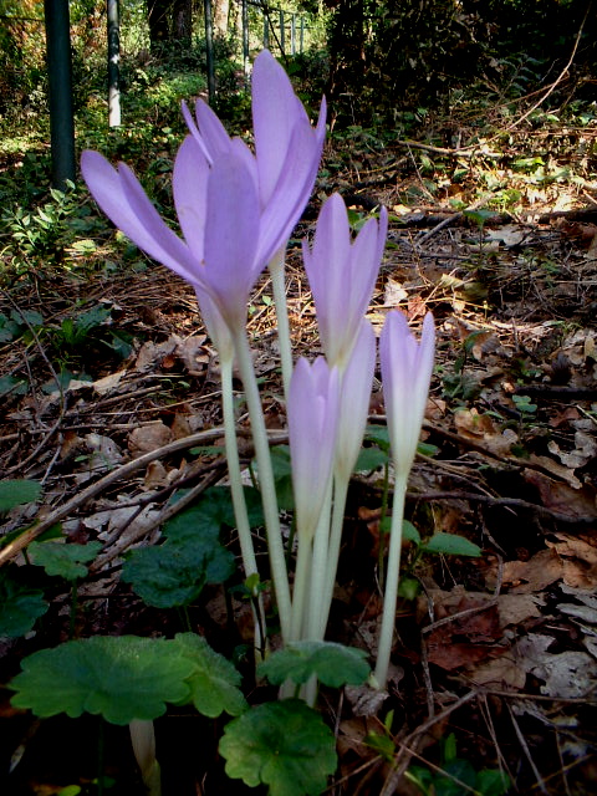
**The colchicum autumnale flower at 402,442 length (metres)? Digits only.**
0.12

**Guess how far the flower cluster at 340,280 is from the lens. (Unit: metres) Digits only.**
0.31

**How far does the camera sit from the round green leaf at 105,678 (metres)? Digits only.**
0.28

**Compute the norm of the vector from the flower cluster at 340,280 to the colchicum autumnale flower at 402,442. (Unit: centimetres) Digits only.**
6

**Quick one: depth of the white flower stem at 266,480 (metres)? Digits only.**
0.30

